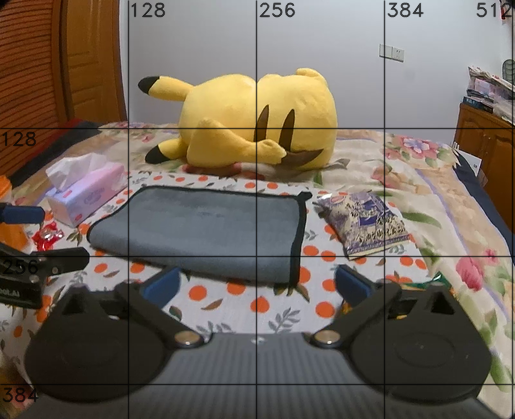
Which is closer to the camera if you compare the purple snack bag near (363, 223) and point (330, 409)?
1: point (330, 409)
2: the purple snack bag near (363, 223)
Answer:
1
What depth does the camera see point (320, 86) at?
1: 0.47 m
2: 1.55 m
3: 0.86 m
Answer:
1
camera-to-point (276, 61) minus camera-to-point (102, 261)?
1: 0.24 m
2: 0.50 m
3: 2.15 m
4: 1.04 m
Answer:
4
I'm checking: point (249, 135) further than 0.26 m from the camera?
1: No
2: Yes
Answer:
2
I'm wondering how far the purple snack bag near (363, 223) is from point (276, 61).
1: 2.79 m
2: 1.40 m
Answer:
2
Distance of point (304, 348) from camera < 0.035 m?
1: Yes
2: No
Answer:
2
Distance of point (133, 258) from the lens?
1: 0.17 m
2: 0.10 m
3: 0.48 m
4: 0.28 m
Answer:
4
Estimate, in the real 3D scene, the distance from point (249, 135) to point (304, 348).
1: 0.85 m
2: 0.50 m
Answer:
2
